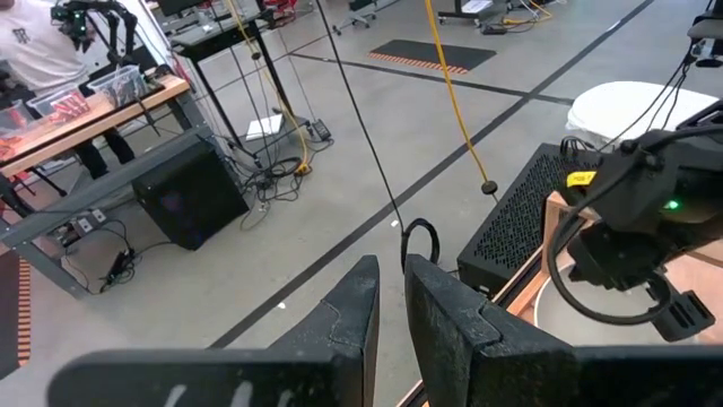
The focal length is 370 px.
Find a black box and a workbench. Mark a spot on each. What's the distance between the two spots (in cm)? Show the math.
Black box: at (185, 198), depth ≈ 207.5 cm
Workbench: at (78, 124), depth ≈ 188.2 cm
Offset across the image ≈ 60.4 cm
Depth offset = 207.5 − 188.2 = 19.3 cm
Straight-line distance = √(offset across the image² + depth offset²) = √(60.4² + 19.3²) = 63.4 cm
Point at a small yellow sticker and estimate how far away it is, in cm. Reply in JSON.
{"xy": [580, 179], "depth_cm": 38.9}
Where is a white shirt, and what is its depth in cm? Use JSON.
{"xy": [46, 45], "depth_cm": 206.3}
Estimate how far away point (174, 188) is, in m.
2.012
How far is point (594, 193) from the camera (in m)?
0.287
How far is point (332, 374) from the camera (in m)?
0.035
